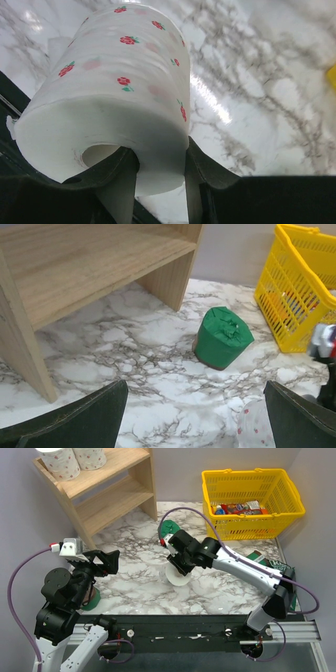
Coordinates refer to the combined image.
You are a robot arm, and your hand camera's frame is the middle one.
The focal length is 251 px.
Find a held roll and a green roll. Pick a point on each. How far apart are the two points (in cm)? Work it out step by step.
Held roll: pixel (258, 431), depth ≈ 39.1 cm
Green roll: pixel (221, 336), depth ≈ 54.5 cm
Offset across the image ≈ 16.7 cm
Depth offset = 54.5 − 39.1 = 15.4 cm
Total distance = √(offset across the image² + depth offset²) = √(16.7² + 15.4²) = 22.7 cm
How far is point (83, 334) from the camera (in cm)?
57.9
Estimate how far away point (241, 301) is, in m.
0.83
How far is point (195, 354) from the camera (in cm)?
63.4
